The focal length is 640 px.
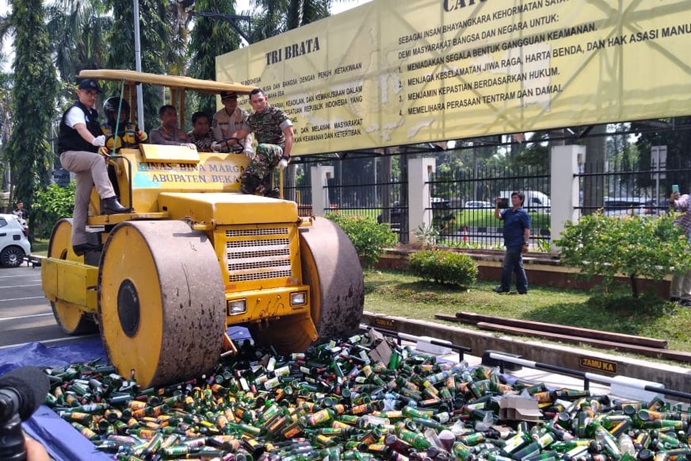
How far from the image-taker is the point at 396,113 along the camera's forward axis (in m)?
14.0

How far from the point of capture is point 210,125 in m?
8.42

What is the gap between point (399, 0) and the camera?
13.8m

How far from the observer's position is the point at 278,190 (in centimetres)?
741

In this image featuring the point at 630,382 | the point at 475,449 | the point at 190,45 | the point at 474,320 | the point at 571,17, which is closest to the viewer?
the point at 475,449

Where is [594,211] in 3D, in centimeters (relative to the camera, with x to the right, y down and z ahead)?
(416, -31, 1072)

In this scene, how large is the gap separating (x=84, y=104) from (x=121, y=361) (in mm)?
3079

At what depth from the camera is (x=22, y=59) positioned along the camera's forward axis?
2708cm

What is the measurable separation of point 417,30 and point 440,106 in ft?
5.79

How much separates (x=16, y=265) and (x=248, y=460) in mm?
18125

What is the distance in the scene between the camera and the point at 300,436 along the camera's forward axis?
15.2 ft

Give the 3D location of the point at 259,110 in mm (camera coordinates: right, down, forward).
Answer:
(-1005, -1395, 7480)

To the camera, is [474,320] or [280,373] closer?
[280,373]

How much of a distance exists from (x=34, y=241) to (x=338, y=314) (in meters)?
25.4

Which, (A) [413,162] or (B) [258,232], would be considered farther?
(A) [413,162]

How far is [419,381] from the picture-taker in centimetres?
562

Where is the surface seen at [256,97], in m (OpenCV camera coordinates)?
(-1.01, -1.51, 7.30)

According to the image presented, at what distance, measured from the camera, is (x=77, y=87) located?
7.60 m

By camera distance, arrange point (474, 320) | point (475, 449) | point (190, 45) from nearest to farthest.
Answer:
point (475, 449)
point (474, 320)
point (190, 45)

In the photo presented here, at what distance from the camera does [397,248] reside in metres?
13.8

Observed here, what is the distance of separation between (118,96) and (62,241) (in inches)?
91.4

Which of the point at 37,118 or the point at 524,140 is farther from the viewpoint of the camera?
the point at 37,118

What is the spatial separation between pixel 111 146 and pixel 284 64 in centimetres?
1093
